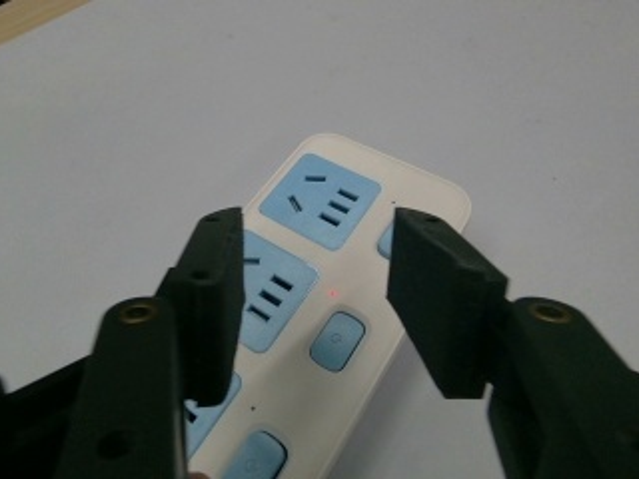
What's the end-to-end length of the blue switch located at <336, 344>? Tell me briefly. Answer: It's 1.7cm long.
What's the actual width across the blue switch located at <336, 344>? Tell me briefly. Answer: About 1.1cm.
Say the depth of the blue switch located at <336, 344>. Tell me briefly. Answer: The blue switch located at <336, 344> sits about 13.0cm away.
